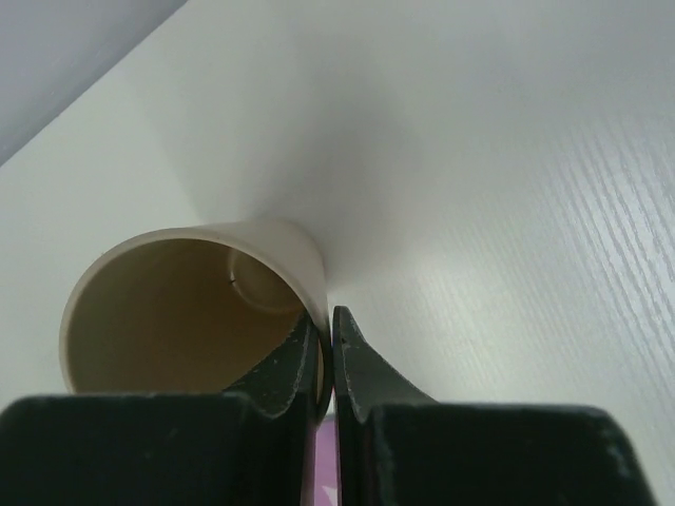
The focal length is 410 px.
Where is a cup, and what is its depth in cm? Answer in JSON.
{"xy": [181, 308], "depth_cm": 18.6}
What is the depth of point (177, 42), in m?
0.250
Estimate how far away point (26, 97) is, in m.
0.280
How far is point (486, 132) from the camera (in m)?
0.204
